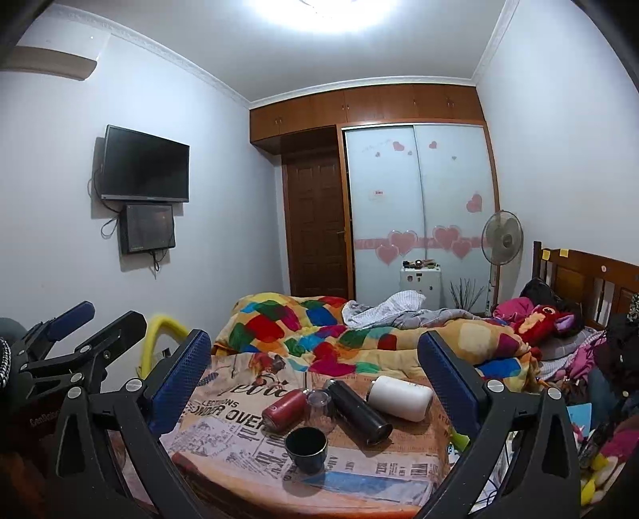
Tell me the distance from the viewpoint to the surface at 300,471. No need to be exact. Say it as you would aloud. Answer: Thirty-three centimetres
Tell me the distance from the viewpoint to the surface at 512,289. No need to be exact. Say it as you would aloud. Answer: One hundred fifty-eight centimetres
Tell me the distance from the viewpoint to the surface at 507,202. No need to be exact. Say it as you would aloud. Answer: One hundred sixty-one centimetres
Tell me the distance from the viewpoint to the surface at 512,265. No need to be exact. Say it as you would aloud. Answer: One hundred fifty-eight centimetres
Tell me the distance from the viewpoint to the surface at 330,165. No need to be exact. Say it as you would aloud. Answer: Two hundred eighty-three centimetres
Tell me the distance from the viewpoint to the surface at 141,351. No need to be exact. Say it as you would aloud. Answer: One hundred thirteen centimetres
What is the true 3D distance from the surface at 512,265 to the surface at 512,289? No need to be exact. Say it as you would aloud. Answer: Twenty centimetres
